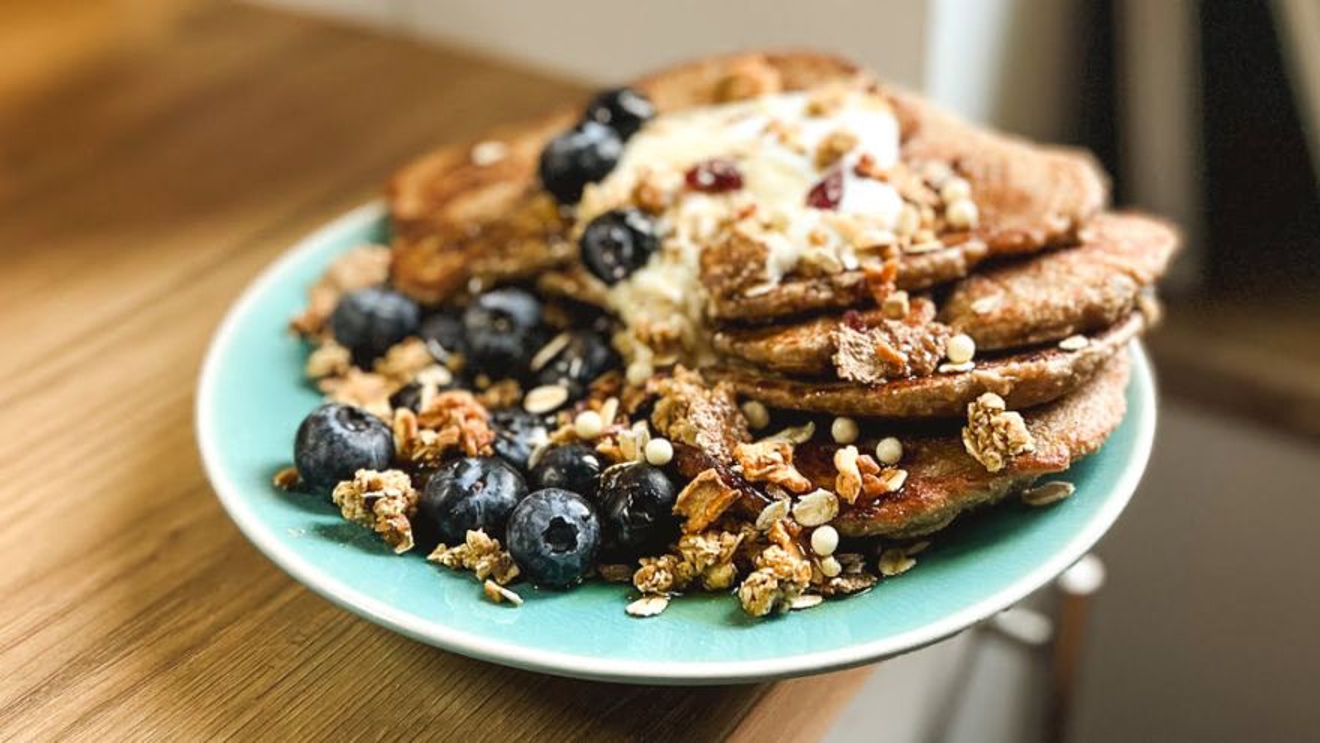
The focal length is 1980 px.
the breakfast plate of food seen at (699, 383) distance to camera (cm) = 38.5
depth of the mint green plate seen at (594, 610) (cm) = 35.2
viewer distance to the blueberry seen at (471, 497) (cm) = 36.8
